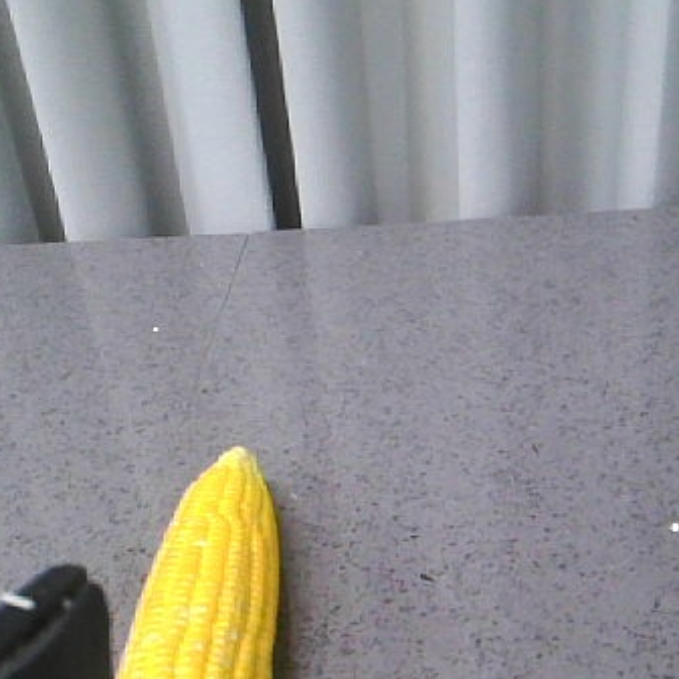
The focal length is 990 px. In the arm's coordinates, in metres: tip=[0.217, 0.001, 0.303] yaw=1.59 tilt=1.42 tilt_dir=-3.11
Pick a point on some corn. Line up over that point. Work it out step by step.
Corn: at (195, 677)
Where the gripper would land: below the image
Offset right in the image ≈ -0.079 m
Offset up in the image ≈ 0.129 m
Image right, in the arm's axes = (cos(yaw), sin(yaw)) = (cos(1.59), sin(1.59)) = (-0.019, 1.000)
Image up, in the arm's axes = (-sin(yaw), cos(yaw)) = (-1.000, -0.019)
Move = offset right * image right + offset up * image up = -0.079 * (-0.019, 1.000) + 0.129 * (-1.000, -0.019) = (-0.127, -0.081) m
Target = tip + move = (0.217, 0.001) + (-0.127, -0.081) = (0.090, -0.080) m
Length of the move = sqrt((-0.127)^2 + (-0.081)^2) = 0.151 m
Already lined up (within 0.02 m)? 0.151 >= 0.02, so no
